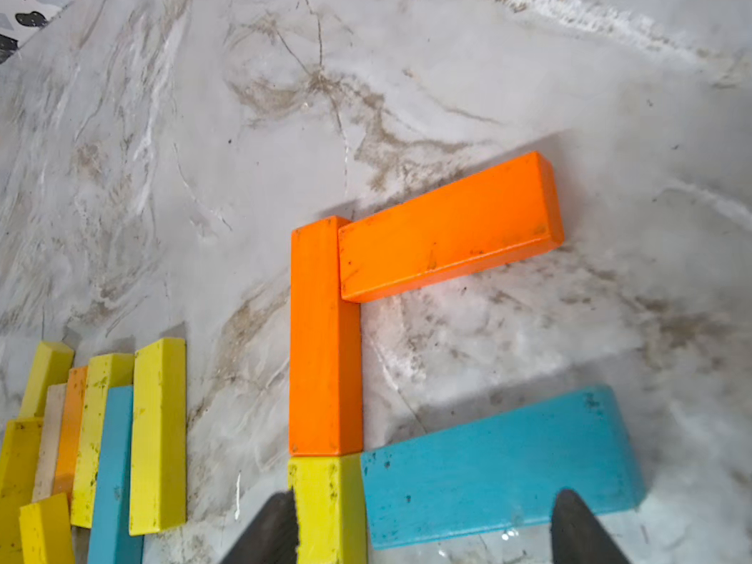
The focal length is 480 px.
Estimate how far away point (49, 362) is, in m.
0.34
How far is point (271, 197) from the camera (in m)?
0.26
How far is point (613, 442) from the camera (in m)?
0.13
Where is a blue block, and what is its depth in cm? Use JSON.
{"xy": [479, 477], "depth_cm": 14.6}
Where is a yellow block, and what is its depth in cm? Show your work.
Position in the image: (159, 362)
Endpoints: (131, 436), (185, 437)
Apparent size = sqrt((185 - 131)^2 + (437 - 436)^2) = 54 px
Actual size ≈ 3.0 cm
Distance from the camera = focal length * actual size / apparent size = 480 * 3.0 / 54 = 26.7 cm
